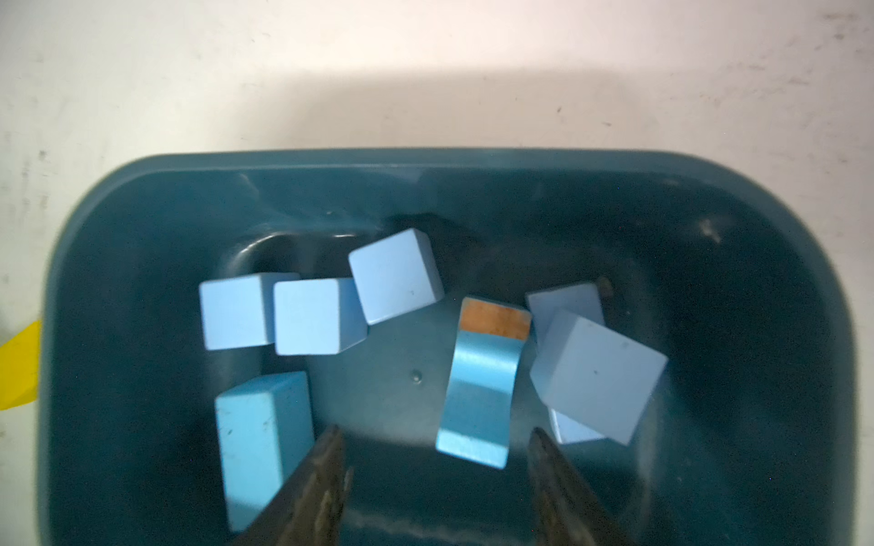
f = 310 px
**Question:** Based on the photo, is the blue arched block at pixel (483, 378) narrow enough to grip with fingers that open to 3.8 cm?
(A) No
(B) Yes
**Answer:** B

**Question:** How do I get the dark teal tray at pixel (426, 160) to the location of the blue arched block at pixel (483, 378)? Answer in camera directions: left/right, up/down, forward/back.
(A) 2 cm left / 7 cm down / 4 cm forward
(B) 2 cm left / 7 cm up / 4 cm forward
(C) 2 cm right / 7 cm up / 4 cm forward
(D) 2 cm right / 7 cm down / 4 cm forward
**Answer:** D

